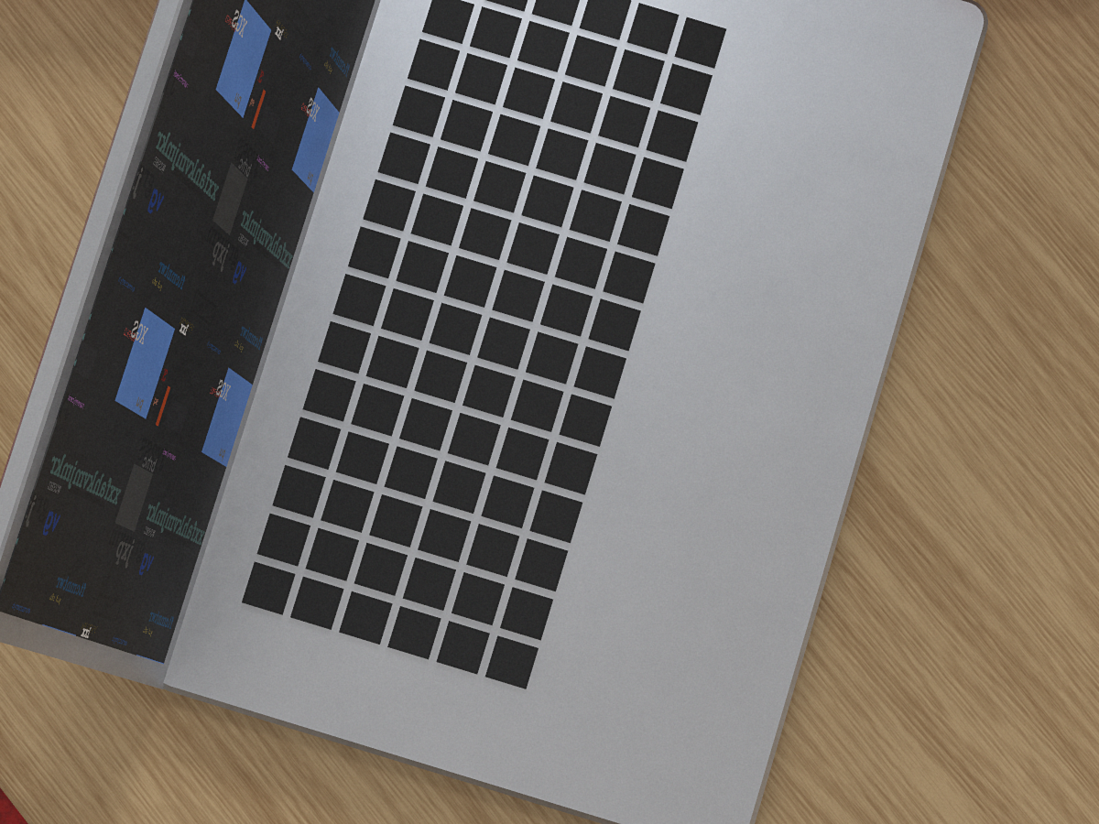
What distance is pixel (0, 452) from the camera at? Measure in cm.
Answer:
116.3 cm.
Depth estimate for the laptop at (484, 374), please. Measure in cm.
Answer:
115.5 cm.
Quick one: depth of pixel (630, 753)? Measure in cm.
Answer:
113.9 cm.
Depth to pixel (454, 328), please. Measure in cm.
Answer:
115.7 cm.
So how far away from us is pixel (287, 272) in this picture? Measure in cm.
Answer:
115.0 cm.
